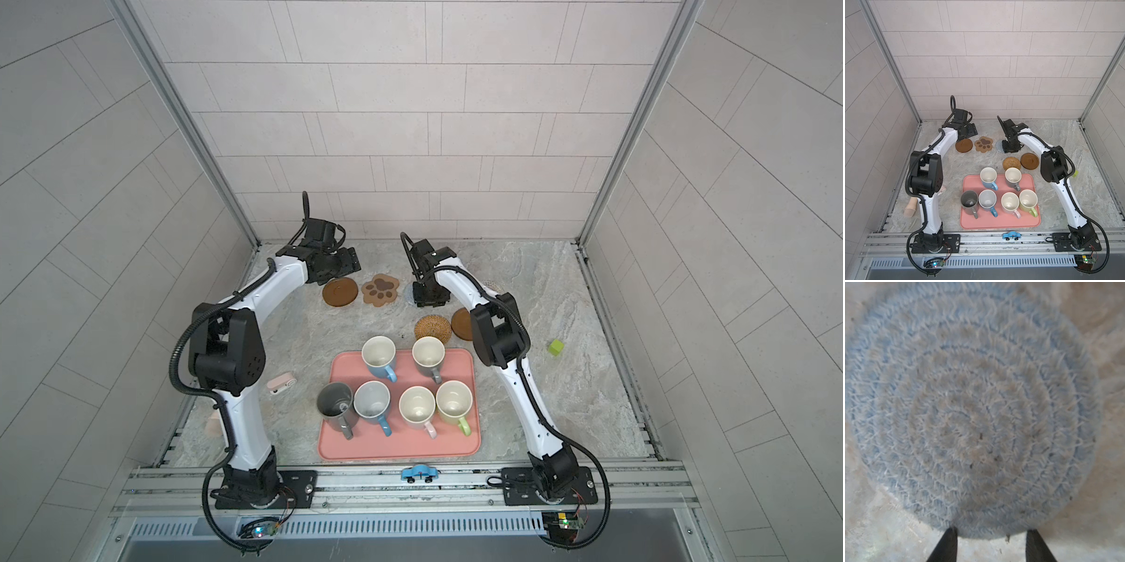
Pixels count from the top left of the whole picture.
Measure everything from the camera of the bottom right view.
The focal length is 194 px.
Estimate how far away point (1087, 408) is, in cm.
7.7
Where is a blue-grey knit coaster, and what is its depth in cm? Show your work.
Location: (968, 398)
Edges: (858, 445), (1089, 355)
Apparent span = sqrt((1089 - 858)^2 + (445 - 355)^2) = 248 px
Actual span ≈ 11.3 cm
Distance from the camera = focal length * actual span / apparent span = 194 * 11.3 / 248 = 8.8 cm
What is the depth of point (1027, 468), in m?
0.086
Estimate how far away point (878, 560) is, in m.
0.121
